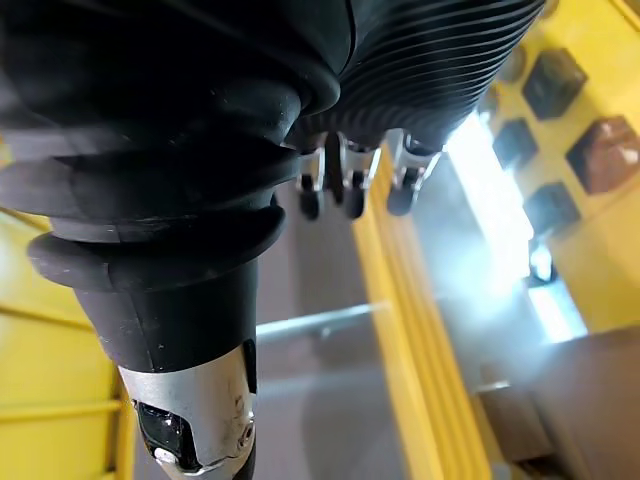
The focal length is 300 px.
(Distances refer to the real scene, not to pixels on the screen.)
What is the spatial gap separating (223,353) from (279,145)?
0.049 m

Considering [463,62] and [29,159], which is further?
[463,62]

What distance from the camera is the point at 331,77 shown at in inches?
2.48

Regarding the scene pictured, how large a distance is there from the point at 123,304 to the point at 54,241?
0.68 inches

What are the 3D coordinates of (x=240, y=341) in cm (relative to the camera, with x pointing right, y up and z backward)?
(-1.7, -2.1, -7.3)

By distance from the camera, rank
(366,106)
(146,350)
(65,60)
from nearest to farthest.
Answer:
(65,60)
(146,350)
(366,106)

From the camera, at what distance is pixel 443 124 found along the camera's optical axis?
4.26 inches

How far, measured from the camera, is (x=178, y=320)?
0.063m

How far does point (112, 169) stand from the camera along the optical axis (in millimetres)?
48

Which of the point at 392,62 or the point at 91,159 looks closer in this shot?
the point at 91,159

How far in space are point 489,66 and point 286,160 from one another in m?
0.066

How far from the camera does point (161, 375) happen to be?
67mm

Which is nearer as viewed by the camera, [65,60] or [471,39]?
[65,60]

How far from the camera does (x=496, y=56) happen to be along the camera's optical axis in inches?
3.17

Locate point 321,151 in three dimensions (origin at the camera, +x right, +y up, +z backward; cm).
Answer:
(0.4, 5.0, -15.0)

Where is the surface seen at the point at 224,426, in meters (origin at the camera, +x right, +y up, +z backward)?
(-0.022, -0.044, -0.076)

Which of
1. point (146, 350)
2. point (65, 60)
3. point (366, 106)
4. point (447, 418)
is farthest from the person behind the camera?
point (447, 418)

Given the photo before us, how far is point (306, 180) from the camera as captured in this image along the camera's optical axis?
6.36 inches

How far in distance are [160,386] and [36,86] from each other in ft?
0.197

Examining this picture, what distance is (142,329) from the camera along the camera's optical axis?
62 millimetres

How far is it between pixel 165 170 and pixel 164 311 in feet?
0.093

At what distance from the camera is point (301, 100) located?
2.61 inches

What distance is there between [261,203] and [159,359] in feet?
0.133
